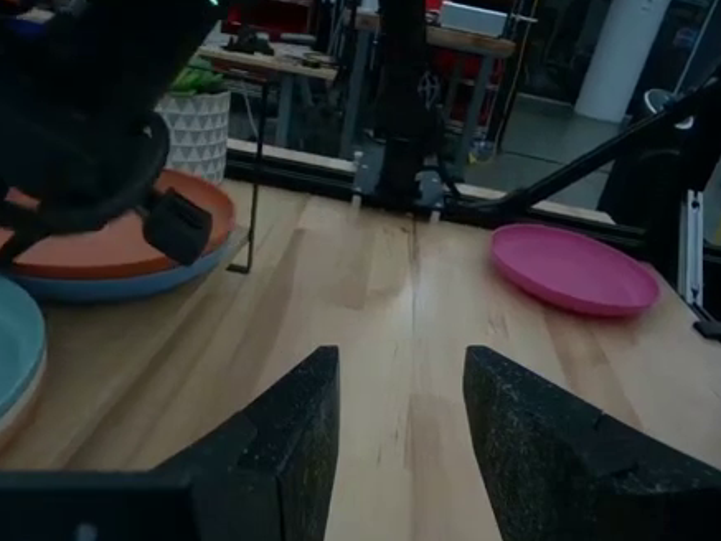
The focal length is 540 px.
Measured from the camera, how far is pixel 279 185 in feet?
2.37

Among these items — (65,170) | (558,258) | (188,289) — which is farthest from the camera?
(558,258)

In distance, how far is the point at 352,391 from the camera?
369 millimetres

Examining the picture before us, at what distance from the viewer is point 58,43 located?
0.23 m

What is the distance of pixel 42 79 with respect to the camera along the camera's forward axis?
0.768 feet

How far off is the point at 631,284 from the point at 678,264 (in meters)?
0.10

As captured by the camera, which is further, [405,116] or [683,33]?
[683,33]

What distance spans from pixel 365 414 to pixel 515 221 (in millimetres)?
461

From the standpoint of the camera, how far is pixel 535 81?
4866 millimetres

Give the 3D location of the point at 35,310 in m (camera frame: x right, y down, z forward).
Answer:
(-0.185, 0.023, 0.302)

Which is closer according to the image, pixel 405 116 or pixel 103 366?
pixel 103 366

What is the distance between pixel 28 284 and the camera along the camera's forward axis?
0.34 m

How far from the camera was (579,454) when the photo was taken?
2.47 inches

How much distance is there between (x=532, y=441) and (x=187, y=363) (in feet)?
1.06

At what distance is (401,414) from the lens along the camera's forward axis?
0.36m

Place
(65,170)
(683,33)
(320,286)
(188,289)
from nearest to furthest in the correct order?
(65,170), (188,289), (320,286), (683,33)

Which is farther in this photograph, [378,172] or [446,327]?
[378,172]

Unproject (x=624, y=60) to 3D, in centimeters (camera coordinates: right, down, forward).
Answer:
(228.3, -181.9, 461.2)

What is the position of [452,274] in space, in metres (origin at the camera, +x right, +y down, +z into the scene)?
(0.099, 0.005, 0.574)

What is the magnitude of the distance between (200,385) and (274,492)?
1.011ft

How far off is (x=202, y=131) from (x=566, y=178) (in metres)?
0.46

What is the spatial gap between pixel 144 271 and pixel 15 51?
0.504 feet

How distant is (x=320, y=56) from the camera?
2.79 metres
